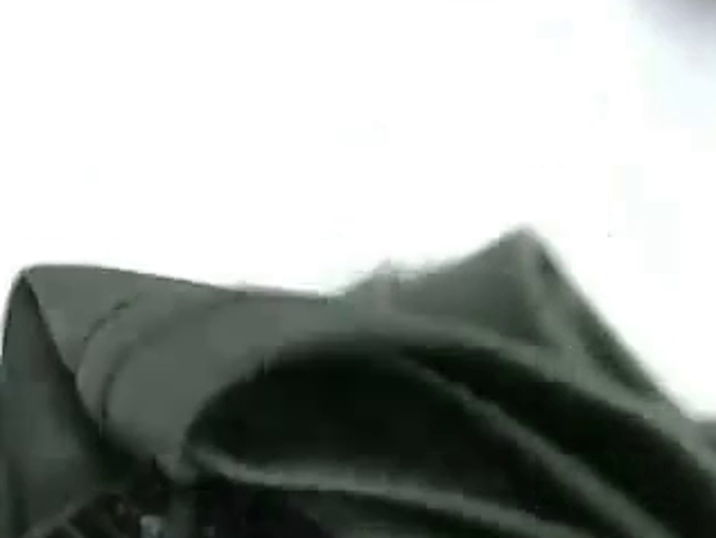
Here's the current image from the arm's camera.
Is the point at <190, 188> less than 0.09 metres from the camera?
No
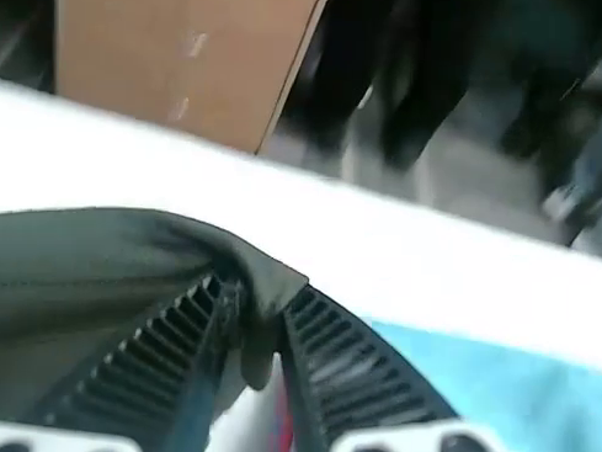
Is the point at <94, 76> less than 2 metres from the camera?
Yes
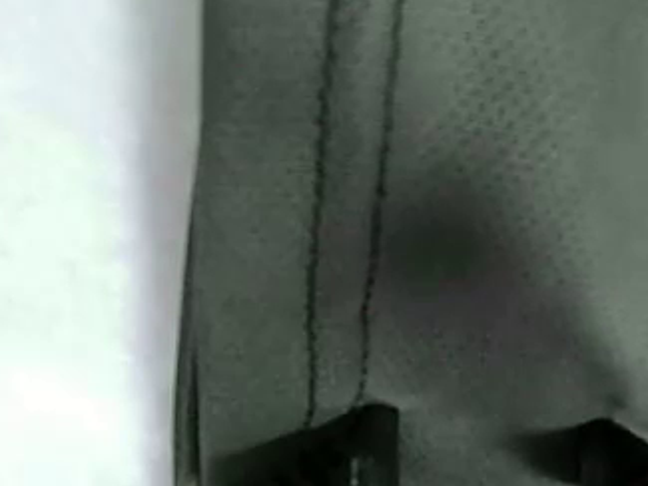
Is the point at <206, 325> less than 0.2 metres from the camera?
Yes
